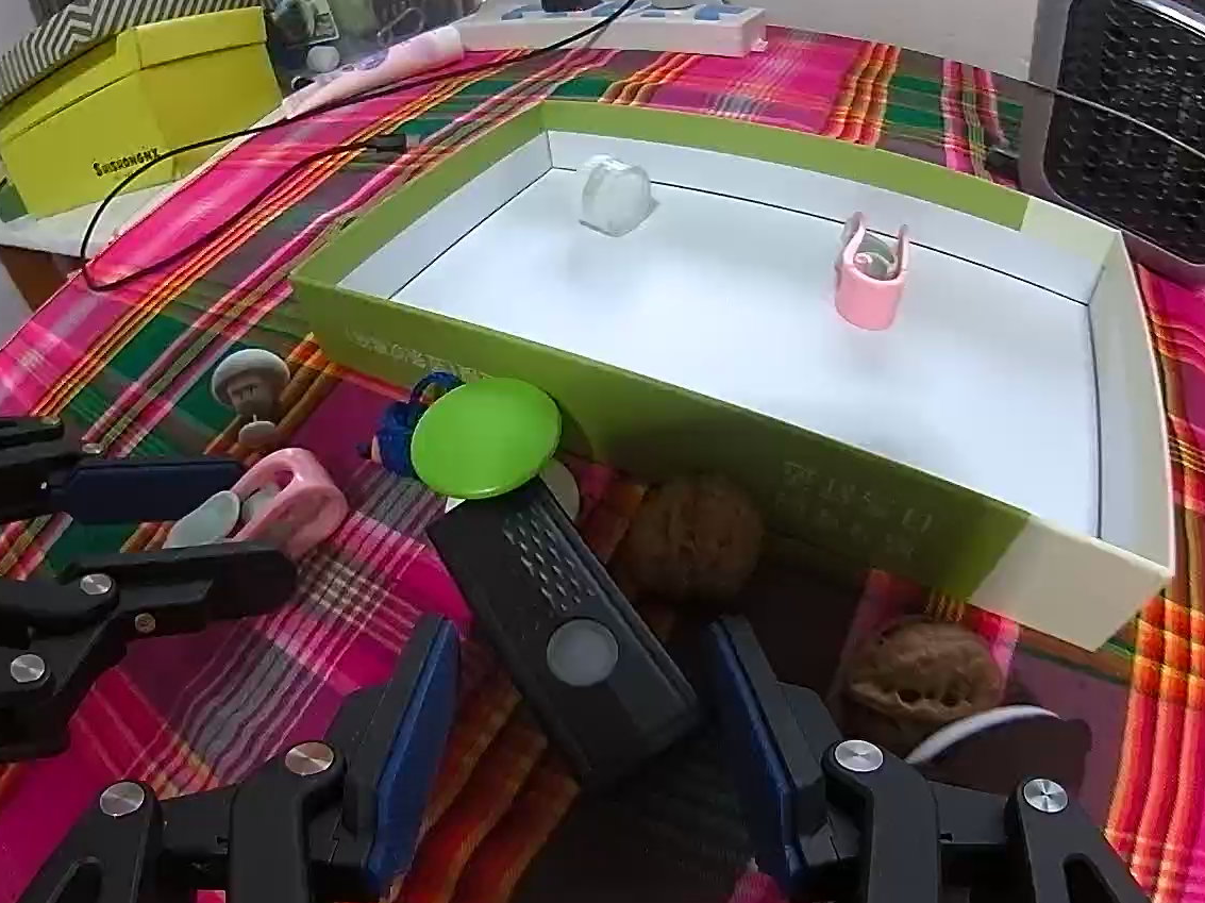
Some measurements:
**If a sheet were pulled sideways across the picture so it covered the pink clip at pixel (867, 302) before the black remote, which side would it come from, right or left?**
Right.

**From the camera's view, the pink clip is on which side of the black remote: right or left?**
Right.

